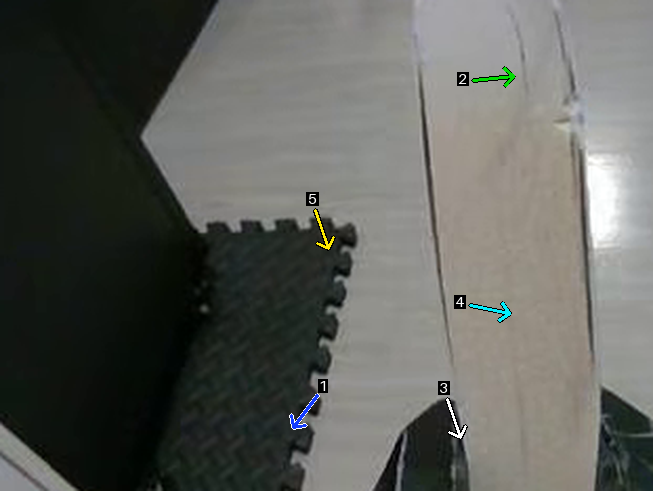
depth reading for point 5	115.2 cm
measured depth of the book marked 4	7.9 cm
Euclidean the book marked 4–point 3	1.3 cm
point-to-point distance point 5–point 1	26.7 cm
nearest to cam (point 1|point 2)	Point 2
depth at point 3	8.0 cm
